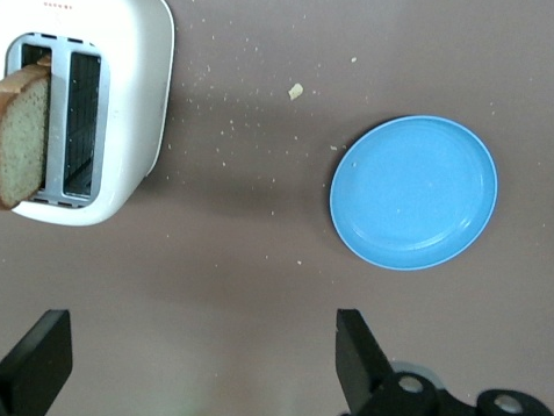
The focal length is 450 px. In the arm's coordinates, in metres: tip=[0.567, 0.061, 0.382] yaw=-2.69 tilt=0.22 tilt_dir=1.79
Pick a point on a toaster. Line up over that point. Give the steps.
Toaster: at (127, 69)
Where the gripper would land: (241, 103)
Offset right in the picture ≈ -0.088 m
Offset up in the picture ≈ 0.062 m
Picture right, in the arm's axes = (cos(yaw), sin(yaw)) = (cos(-2.69), sin(-2.69)) = (-0.900, -0.436)
Picture up, in the arm's axes = (-sin(yaw), cos(yaw)) = (0.436, -0.900)
Move = offset right × picture right + offset up × picture up = -0.088 × (-0.900, -0.436) + 0.062 × (0.436, -0.900) = (0.106, -0.017) m
Goal = tip + move = (0.567, 0.061) + (0.106, -0.017) = (0.673, 0.044) m
Distance to move = √(0.106² + (-0.017)²) = 0.107 m
Lined up already (within 0.02 m)? 0.107 ≥ 0.02, so no
